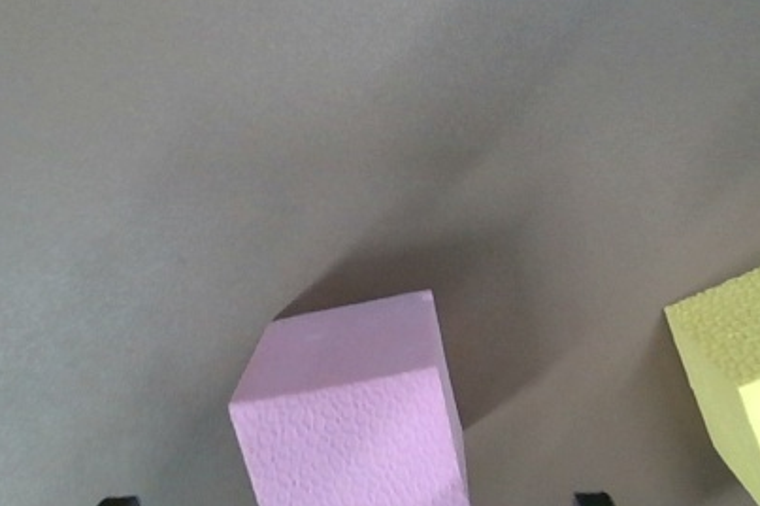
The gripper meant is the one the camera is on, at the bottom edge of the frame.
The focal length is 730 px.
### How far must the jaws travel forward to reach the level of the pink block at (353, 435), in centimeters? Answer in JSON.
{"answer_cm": 3.8}

